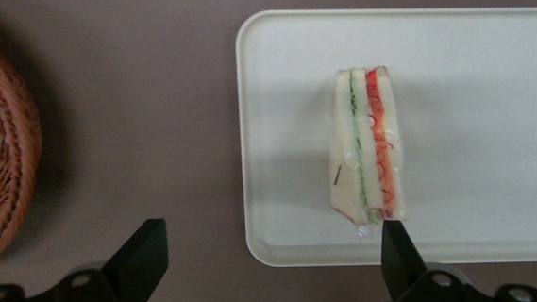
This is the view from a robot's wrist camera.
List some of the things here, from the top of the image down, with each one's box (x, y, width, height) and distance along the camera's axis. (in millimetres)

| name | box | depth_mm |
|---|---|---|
| brown wicker basket | [0, 55, 42, 197] | 308 |
| wrapped sandwich | [329, 66, 78, 160] | 291 |

